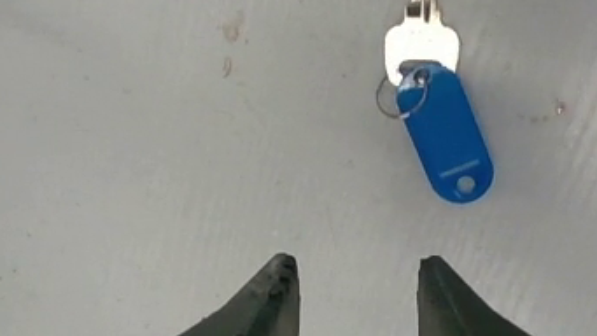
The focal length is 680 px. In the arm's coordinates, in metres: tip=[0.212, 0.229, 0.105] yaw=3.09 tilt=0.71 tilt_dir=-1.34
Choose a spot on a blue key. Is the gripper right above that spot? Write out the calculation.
Blue key: pixel (445, 132)
Going straight down, the gripper lands at: (422, 191)
Error right in the image ~ 0.009 m
Error up in the image ~ 0.021 m
Image right, in the arm's axes = (cos(yaw), sin(yaw)) = (cos(3.09), sin(3.09)) = (-0.999, 0.052)
Image up, in the arm's axes = (-sin(yaw), cos(yaw)) = (-0.052, -0.999)
Move = error right * image right + error up * image up = 0.009 * (-0.999, 0.052) + 0.021 * (-0.052, -0.999) = (-0.010, -0.021) m
New position = tip + move = (0.212, 0.229) + (-0.010, -0.021) = (0.202, 0.208) m
Length of the move = sqrt((-0.010)**2 + (-0.021)**2) = 0.023 m
Lined up (within 0.02 m)? 0.023 >= 0.02, so no
